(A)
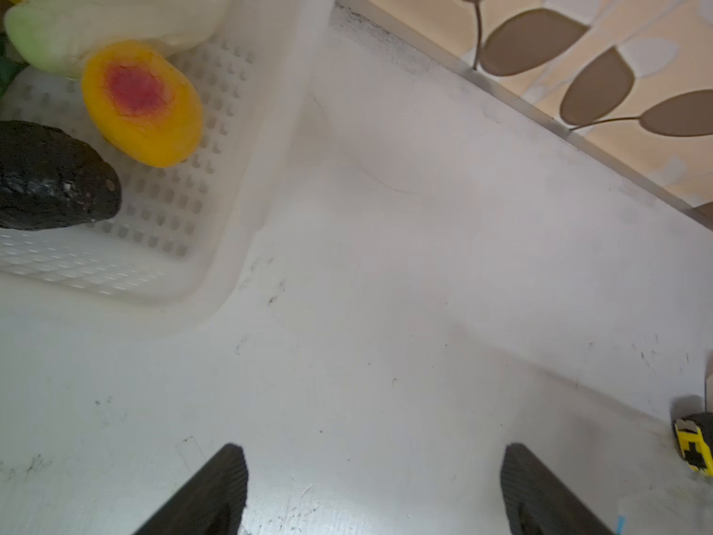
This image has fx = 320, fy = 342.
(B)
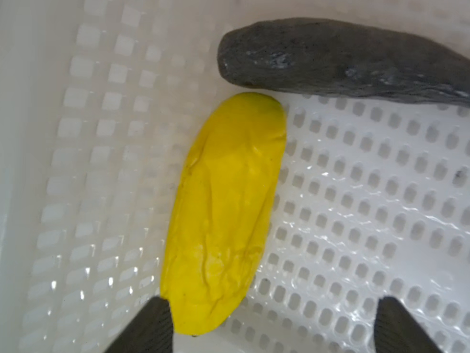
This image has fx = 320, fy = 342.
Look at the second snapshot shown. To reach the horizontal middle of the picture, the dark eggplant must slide left.
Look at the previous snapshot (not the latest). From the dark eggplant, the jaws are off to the right as seen in the photo.
